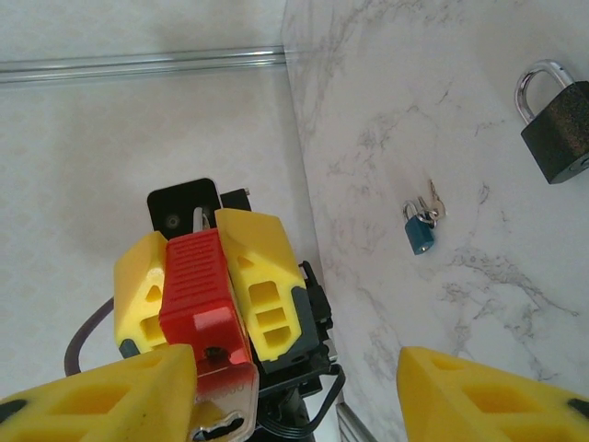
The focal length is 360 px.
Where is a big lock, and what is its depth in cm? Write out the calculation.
Position in the image: (561, 133)
Endpoints: (551, 60), (551, 183)
Size in pixels = 183 - 60 = 123 px
True size ≈ 5.4 cm
Distance from the camera = focal length · true size / size in pixels = 360 · 5.4 / 123 = 15.8 cm
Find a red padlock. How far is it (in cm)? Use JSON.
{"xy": [198, 285], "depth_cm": 10.7}
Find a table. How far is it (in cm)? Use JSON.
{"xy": [442, 304], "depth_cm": 27.5}
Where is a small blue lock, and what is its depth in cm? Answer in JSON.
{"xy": [419, 235], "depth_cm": 27.7}
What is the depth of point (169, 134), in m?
0.727
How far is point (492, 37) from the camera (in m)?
0.188
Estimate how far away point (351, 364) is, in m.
0.562
